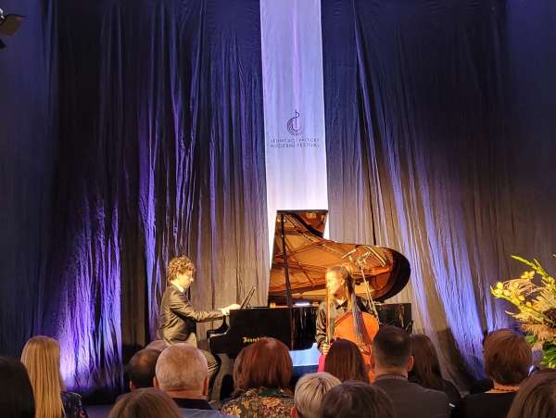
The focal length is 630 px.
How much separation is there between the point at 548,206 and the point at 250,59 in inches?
164

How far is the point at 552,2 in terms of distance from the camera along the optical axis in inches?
301

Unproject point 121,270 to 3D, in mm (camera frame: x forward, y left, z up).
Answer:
(7391, 1827, -716)

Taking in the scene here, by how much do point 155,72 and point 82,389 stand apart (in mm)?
3865

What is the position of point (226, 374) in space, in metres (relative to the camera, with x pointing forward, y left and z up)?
(7.08, 0.58, -1.86)

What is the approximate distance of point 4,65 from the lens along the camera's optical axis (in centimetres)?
618

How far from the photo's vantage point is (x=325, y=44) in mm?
8234

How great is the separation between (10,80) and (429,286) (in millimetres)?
5305

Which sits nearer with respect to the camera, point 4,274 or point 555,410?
point 555,410

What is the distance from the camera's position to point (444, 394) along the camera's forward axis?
2604 mm

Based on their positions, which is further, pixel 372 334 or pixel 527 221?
pixel 527 221

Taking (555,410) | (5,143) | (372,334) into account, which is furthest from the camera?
(5,143)

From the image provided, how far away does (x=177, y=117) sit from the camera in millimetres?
7793

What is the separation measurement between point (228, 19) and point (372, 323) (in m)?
4.70

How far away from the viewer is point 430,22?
27.7ft

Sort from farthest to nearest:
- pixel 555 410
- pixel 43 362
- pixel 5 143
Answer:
pixel 5 143, pixel 43 362, pixel 555 410

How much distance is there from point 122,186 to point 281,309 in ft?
9.33

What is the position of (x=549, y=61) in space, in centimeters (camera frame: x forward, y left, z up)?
(772, -332, 180)

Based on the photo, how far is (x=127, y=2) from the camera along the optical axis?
7.95m

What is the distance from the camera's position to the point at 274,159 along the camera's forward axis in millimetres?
7957

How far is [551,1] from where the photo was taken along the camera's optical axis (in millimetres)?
7660

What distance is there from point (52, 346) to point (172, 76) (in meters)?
5.37

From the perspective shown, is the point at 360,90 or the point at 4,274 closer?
the point at 4,274
